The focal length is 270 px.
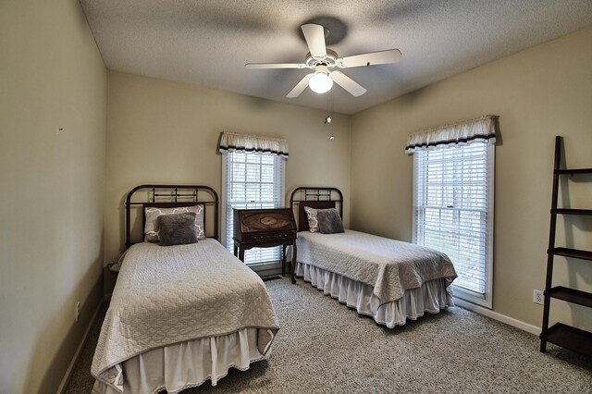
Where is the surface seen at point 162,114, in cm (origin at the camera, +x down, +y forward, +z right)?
(-104, 337, -167)

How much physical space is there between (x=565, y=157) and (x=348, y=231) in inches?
100

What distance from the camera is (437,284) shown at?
2930 mm

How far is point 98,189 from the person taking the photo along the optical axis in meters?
2.78

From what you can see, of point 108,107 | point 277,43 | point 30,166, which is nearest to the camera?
point 30,166

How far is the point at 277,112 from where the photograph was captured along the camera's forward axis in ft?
13.6

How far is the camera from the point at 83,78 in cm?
214

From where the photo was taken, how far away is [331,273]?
3334mm

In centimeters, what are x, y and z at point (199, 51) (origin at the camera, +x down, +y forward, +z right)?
(-145, 268, -96)

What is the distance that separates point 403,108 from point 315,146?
4.69 feet

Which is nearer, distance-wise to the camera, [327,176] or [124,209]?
[124,209]

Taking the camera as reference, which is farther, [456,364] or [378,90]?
[378,90]

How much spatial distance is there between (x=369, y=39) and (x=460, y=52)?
3.15ft

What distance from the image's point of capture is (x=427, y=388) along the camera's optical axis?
5.92 ft

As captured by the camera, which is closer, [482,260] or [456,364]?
[456,364]

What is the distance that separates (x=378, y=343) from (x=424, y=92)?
3048 millimetres

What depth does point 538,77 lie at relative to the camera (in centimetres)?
249

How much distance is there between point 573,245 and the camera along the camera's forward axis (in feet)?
7.50

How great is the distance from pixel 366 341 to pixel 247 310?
1171 millimetres

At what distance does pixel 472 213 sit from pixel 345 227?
211cm

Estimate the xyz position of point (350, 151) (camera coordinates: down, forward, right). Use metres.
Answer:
(-0.82, 4.81, 0.97)

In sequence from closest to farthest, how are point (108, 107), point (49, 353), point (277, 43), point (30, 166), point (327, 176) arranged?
point (30, 166) < point (49, 353) < point (277, 43) < point (108, 107) < point (327, 176)

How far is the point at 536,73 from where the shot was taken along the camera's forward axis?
8.20 ft
